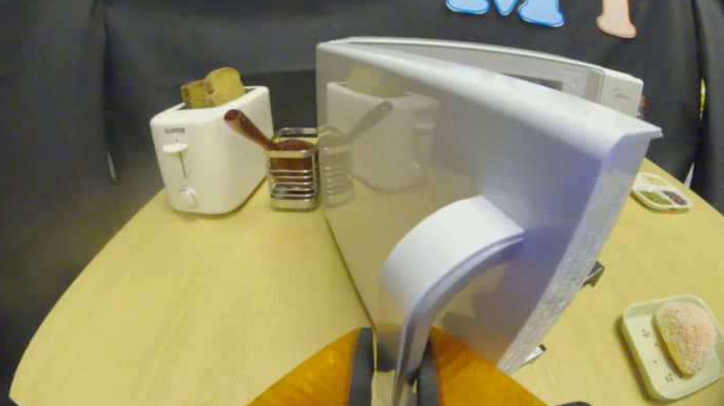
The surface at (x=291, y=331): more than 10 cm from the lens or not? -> yes
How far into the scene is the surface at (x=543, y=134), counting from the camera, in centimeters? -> 8.0 cm
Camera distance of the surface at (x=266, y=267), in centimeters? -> 38.1 cm
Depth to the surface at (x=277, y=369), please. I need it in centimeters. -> 25.3 cm
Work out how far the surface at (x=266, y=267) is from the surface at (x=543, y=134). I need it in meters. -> 0.361 m
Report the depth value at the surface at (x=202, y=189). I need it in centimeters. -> 44.6 cm
